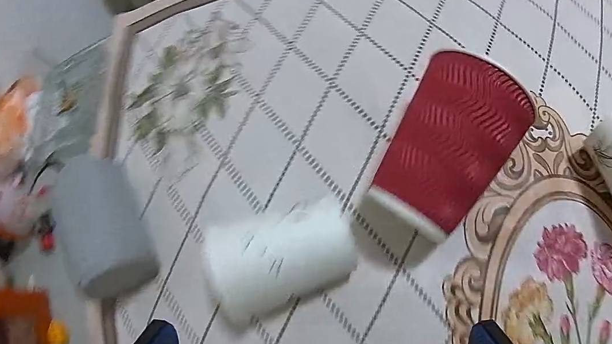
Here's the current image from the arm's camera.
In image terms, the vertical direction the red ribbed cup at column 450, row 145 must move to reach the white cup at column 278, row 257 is down.
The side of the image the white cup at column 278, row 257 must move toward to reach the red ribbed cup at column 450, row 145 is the right.
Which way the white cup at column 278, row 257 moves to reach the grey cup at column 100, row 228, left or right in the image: left.
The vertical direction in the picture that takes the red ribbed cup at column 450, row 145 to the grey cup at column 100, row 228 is down.
